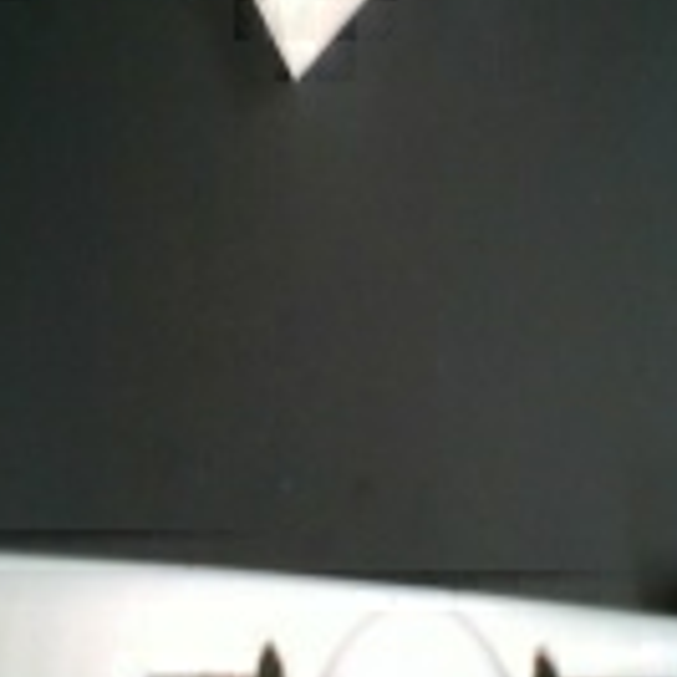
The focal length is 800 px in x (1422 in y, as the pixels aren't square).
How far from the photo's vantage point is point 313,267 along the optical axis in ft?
0.900

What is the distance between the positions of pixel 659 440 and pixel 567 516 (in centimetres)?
3.1

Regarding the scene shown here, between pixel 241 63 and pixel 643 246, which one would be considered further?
pixel 241 63

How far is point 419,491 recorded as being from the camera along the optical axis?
0.814 feet

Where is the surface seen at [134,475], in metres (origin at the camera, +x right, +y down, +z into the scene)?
(-0.067, 0.025, 0.267)

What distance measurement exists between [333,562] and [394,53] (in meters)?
0.108

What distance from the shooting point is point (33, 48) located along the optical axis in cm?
32.2

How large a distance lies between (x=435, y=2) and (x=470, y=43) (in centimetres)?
1.7

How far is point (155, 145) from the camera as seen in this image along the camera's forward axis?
0.299 m

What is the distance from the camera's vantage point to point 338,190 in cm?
28.0

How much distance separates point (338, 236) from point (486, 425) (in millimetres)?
64

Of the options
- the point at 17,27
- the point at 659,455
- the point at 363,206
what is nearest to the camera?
the point at 659,455

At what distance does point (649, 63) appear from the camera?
0.887 ft

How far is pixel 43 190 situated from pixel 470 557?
17.6 centimetres

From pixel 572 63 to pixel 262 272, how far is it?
0.377 ft

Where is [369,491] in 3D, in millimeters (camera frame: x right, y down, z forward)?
(10, 27, 251)

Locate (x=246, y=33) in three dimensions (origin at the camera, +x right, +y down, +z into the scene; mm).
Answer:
(-35, -65, 304)

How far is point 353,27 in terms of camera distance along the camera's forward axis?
0.296 meters

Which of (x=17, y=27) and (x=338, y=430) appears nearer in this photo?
(x=338, y=430)

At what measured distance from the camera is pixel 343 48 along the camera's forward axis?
29.4 centimetres

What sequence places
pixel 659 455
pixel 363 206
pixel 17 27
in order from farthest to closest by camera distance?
pixel 17 27, pixel 363 206, pixel 659 455

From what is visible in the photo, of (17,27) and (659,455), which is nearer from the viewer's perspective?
(659,455)

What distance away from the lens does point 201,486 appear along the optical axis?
0.262 meters
